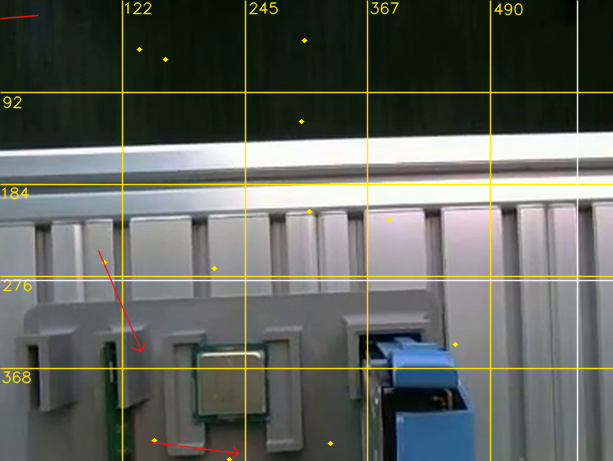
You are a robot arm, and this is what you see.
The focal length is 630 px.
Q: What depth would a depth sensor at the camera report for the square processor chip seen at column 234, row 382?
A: 11.7 in
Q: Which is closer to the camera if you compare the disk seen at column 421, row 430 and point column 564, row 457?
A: the disk seen at column 421, row 430
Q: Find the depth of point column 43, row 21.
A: 47.5 in
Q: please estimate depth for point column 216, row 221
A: 12.8 in
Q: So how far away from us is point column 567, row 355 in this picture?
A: 12.1 in
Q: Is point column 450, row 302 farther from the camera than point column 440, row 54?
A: no
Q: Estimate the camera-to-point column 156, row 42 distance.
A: 46.6 in
